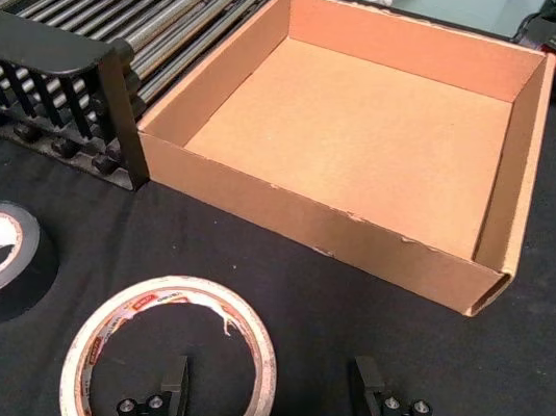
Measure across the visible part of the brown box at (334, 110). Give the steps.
Actual span ~ 20.4 cm
Edges: (208, 56), (531, 196)
Span in the image = sqrt((531 - 208)**2 + (196 - 56)**2) = 352 px
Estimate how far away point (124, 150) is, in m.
0.219
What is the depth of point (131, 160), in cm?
22.8
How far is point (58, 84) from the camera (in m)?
0.293
